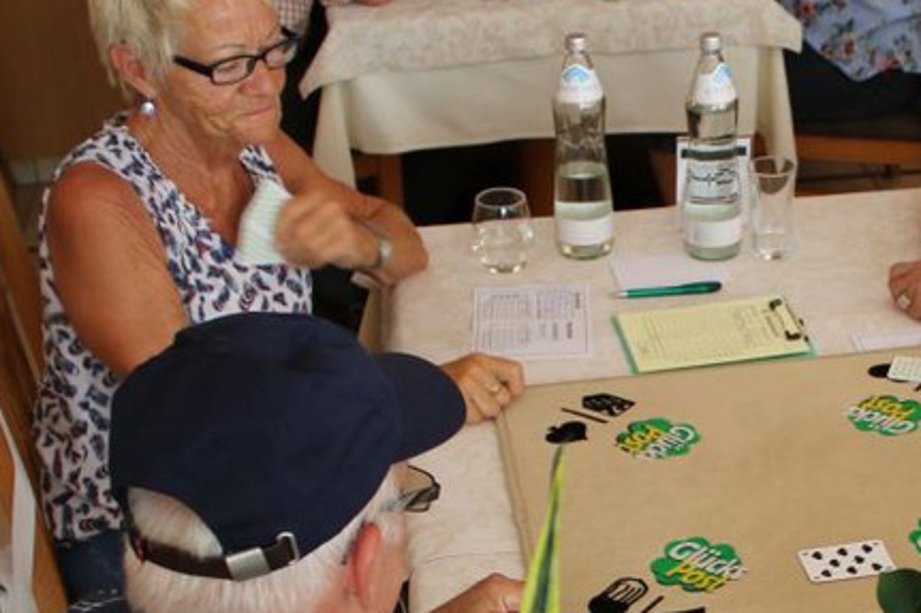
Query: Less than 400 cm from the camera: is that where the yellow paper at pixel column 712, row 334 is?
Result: yep
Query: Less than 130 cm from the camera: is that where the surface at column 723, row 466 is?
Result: nope
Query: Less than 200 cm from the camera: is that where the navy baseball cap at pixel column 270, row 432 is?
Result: yep
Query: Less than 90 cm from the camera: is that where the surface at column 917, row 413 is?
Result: nope
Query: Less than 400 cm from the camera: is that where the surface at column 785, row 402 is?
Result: yep
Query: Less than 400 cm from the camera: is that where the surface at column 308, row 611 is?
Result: yep
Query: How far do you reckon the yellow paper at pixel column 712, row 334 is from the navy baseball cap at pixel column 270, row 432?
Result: around 90 cm
